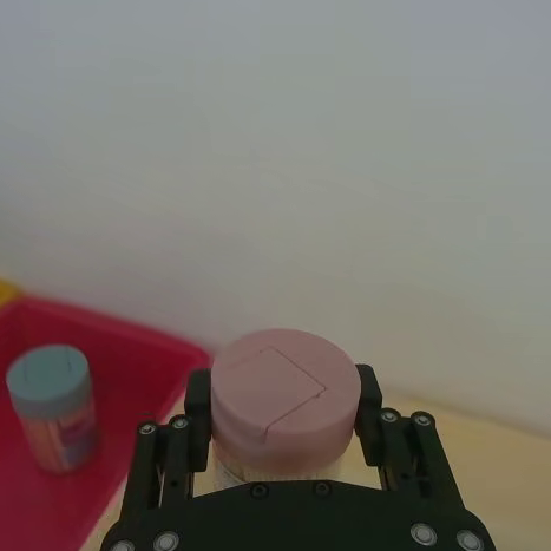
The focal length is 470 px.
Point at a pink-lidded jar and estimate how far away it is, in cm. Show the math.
Position in the image: (287, 388)
Edge pixels: (211, 411), (357, 403)
Span in pixels = √((357 - 211)² + (411 - 403)²) = 146 px
Real span ≈ 4.3 cm
Depth = focal length · real span / span in pixels = 470 · 4.3 / 146 = 13.8 cm
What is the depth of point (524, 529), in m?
0.289
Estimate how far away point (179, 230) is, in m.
0.311
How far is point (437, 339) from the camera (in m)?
0.287
